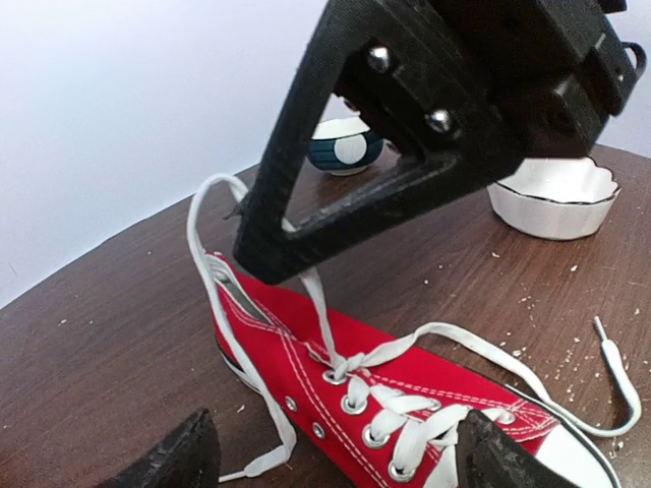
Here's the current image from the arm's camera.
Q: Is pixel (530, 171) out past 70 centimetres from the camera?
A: No
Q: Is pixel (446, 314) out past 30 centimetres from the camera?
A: No
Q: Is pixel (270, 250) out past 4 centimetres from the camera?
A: Yes
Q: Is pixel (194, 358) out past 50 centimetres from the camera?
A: No
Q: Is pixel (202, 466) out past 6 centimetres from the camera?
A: Yes
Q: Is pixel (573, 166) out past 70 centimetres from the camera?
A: No
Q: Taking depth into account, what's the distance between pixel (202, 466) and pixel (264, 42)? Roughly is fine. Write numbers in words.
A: Sixty-five centimetres
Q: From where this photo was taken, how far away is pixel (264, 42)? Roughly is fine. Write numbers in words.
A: Fifty-four centimetres
